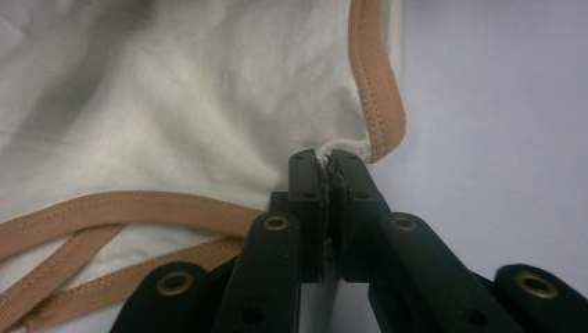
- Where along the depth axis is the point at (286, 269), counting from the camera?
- 59 mm from the camera.
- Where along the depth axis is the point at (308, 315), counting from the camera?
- 95 mm from the camera.
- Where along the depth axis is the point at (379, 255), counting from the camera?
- 71 mm from the camera.
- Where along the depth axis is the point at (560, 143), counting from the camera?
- 111 mm from the camera.
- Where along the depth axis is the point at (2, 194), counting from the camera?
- 99 mm from the camera.
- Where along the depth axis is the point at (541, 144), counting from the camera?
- 111 mm from the camera.
